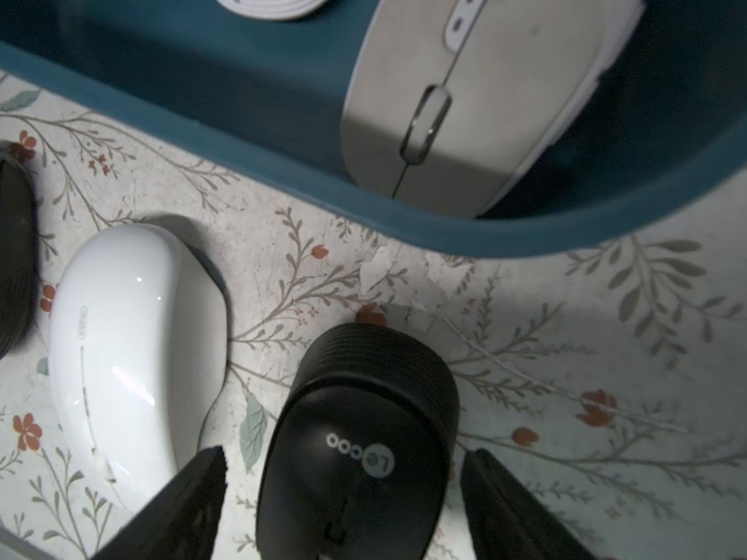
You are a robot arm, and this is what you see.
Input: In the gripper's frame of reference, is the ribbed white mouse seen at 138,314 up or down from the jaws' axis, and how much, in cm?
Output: 2.6 centimeters up
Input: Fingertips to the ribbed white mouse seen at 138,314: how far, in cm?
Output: 8.9 centimeters
